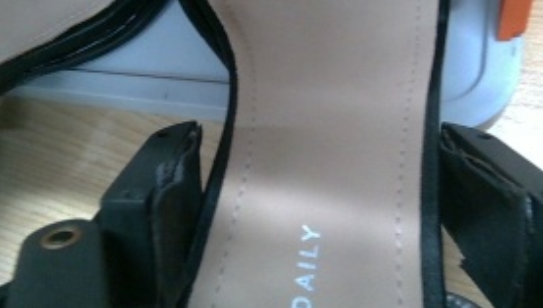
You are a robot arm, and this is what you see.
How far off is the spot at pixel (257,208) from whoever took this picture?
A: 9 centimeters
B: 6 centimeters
A
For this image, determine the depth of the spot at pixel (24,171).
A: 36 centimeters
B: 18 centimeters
B
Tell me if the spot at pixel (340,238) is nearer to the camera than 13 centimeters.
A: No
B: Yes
B
